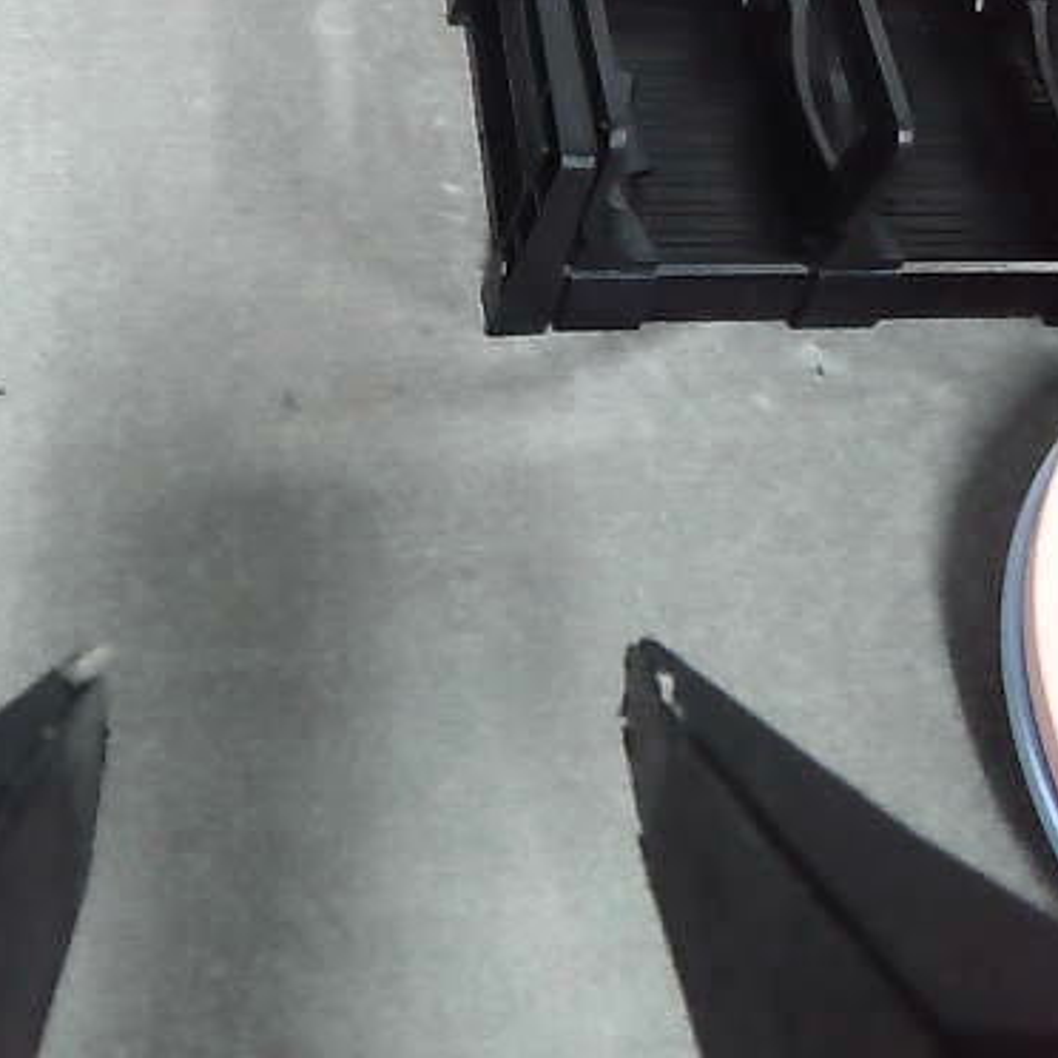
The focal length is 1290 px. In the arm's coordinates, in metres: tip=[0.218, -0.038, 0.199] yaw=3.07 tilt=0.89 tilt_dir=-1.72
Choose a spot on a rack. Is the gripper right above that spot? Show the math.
Rack: pixel (803, 123)
Where the gripper would land: (292, 936)
Gap right in the picture ≈ 0.135 m
Gap up in the picture ≈ 0.206 m
Picture right, in the arm's axes = (cos(yaw), sin(yaw)) = (cos(3.07), sin(3.07)) = (-0.997, 0.072)
Picture up, in the arm's axes = (-sin(yaw), cos(yaw)) = (-0.072, -0.997)
Move = gap right * picture right + gap up * picture up = 0.135 * (-0.997, 0.072) + 0.206 * (-0.072, -0.997) = (-0.149, -0.196) m
Goal = tip + move = (0.218, -0.038) + (-0.149, -0.196) = (0.069, -0.234) m
Length of the move = sqrt((-0.149)^2 + (-0.196)^2) = 0.246 m
Lined up (within 0.02 m)? 0.246 >= 0.02, so no
